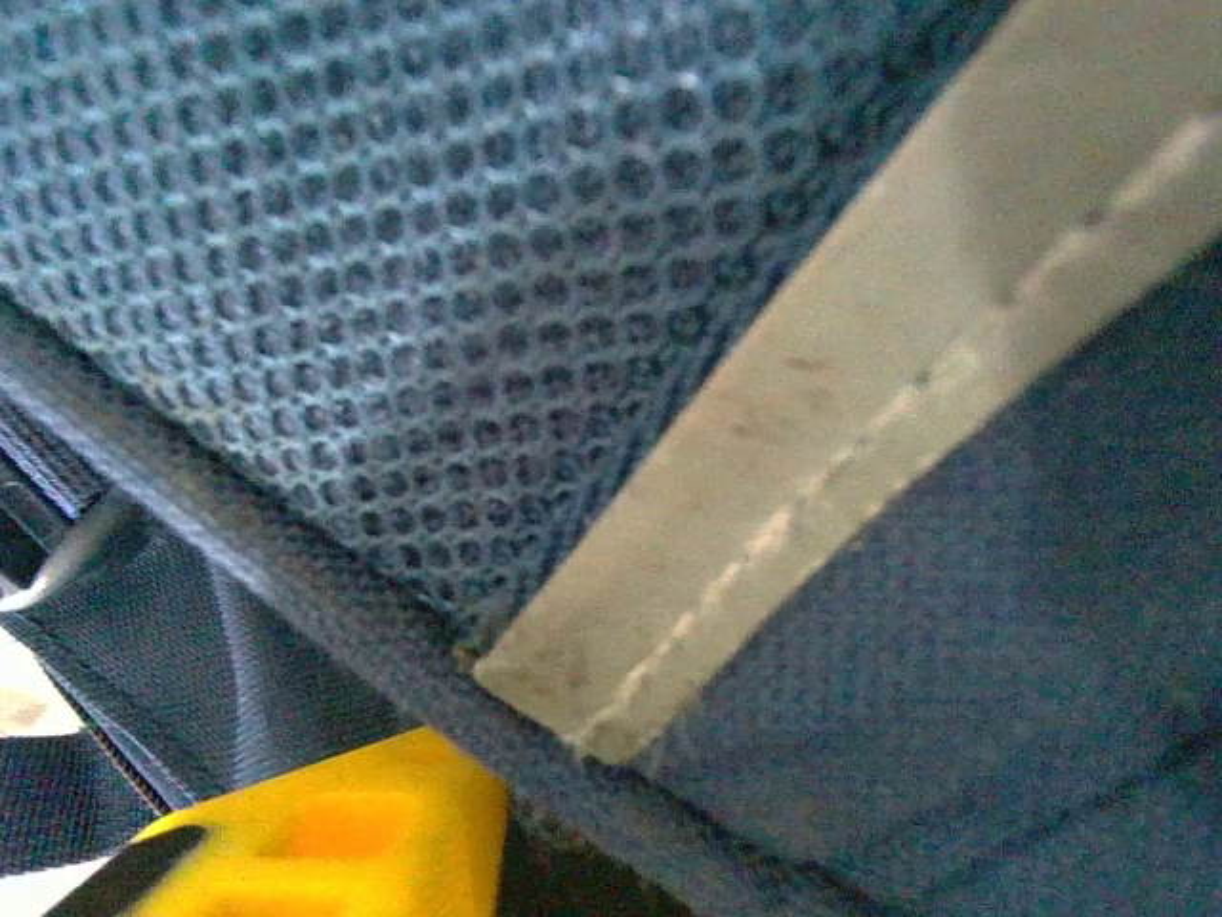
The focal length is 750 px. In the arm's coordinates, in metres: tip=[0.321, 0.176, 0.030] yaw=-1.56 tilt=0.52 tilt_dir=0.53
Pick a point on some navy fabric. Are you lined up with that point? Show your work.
Navy fabric: at (1007, 650)
Spot straight below the gripper: (615, 755)
Gap right in the image ≈ 0.038 m
Gap up in the image ≈ 0.022 m
Image right, in the arm's axes = (cos(yaw), sin(yaw)) = (cos(-1.56), sin(-1.56)) = (0.011, -1.000)
Image up, in the arm's axes = (-sin(yaw), cos(yaw)) = (1.000, 0.011)
Move = gap right · image right + gap up · image up = 0.038 · (0.011, -1.000) + 0.022 · (1.000, 0.011) = (0.022, -0.038) m
Target = tip + move = (0.321, 0.176) + (0.022, -0.038) = (0.343, 0.138) m
Distance to move = √(0.022² + (-0.038)²) = 0.044 m
Lined up (within 0.02 m)? 0.044 ≥ 0.02, so no
